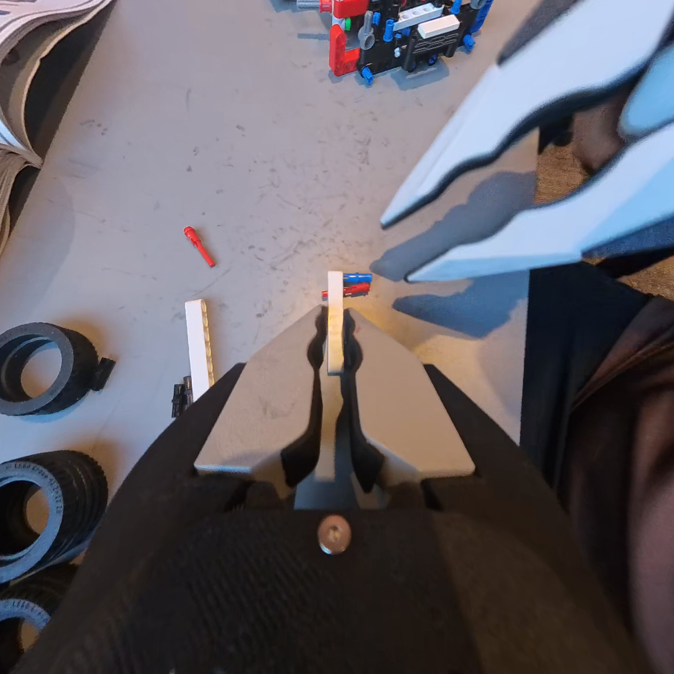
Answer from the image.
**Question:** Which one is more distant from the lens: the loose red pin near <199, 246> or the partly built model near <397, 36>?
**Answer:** partly built model

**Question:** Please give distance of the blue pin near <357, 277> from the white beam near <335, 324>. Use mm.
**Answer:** 30

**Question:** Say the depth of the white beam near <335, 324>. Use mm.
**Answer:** 146

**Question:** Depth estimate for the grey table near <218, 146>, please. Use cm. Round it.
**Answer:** 18

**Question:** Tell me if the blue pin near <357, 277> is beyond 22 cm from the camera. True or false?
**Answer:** false

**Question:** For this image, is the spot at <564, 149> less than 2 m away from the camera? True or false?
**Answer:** true

